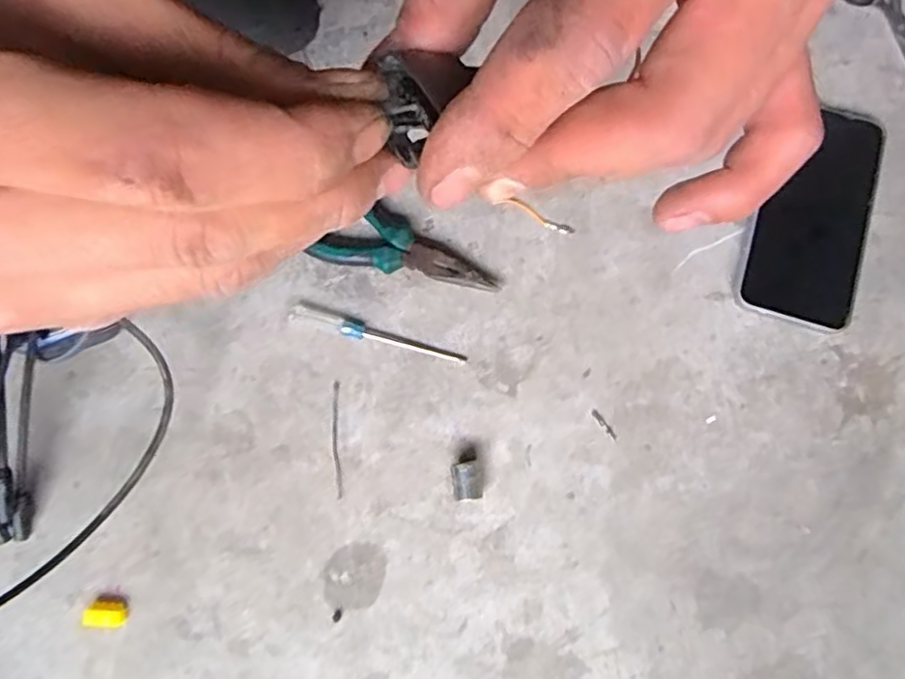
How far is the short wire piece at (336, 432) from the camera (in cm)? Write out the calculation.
Edge pixels: (334, 381), (338, 499)
Actual size ≈ 7.9 cm
Size in pixels = sqrt((338 - 334)^2 + (499 - 381)^2) = 118 px
Focal length ≈ 640 px
Depth = focal length * actual size / size in pixels = 640 * 7.9 / 118 = 42.8 cm
